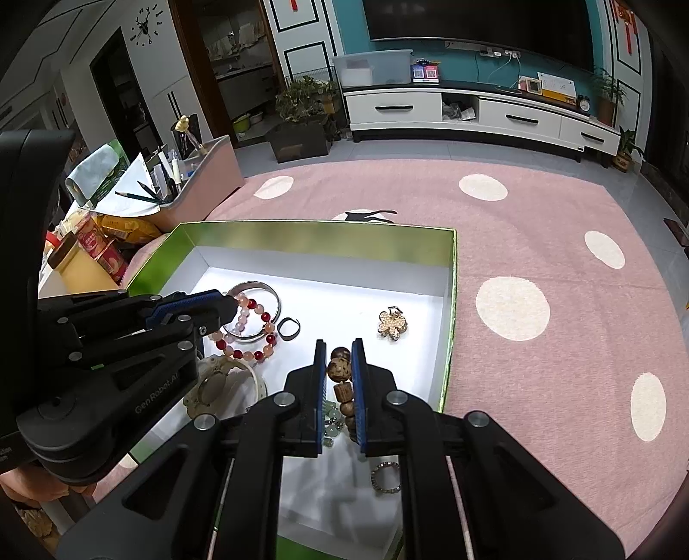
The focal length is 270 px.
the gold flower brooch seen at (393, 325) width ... 2.2 centimeters.
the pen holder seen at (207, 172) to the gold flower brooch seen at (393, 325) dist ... 38.3 centimeters.
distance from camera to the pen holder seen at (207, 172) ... 37.6 centimeters.
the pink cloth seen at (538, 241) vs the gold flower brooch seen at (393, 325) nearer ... The gold flower brooch.
